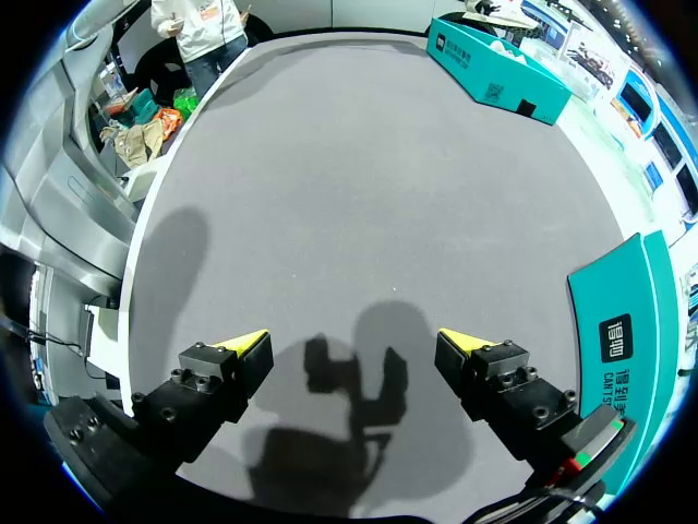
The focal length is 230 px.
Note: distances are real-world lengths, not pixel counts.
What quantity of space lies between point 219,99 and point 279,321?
52.1 centimetres

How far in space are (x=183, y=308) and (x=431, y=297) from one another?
0.888 feet

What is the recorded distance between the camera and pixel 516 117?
0.378m

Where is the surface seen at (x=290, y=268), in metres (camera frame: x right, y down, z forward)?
(-0.064, 0.017, 0.227)

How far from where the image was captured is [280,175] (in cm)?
27.6

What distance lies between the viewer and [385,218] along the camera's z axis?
25.1 centimetres

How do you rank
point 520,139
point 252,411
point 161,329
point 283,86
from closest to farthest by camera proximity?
point 252,411
point 161,329
point 520,139
point 283,86

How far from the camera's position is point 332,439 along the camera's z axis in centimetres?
16.0

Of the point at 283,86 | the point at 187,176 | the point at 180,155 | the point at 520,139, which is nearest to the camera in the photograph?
the point at 187,176

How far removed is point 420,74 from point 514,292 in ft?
1.695

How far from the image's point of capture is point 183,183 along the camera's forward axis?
10.98 inches

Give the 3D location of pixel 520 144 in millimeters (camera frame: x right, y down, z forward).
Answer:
(325, -208, 329)

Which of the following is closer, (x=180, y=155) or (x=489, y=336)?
(x=489, y=336)

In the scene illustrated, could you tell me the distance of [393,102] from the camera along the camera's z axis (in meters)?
0.354

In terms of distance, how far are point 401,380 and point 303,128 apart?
35.7cm

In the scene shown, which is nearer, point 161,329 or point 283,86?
point 161,329

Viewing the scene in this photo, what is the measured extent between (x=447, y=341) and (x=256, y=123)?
0.408 metres

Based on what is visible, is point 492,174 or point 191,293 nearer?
point 191,293

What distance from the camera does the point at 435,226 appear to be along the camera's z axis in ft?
0.814

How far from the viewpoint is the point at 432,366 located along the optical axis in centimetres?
18.9

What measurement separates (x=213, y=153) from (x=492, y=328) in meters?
0.457

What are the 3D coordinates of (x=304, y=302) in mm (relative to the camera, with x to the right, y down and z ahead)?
(-47, 49, 213)

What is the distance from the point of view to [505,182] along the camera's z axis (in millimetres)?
282
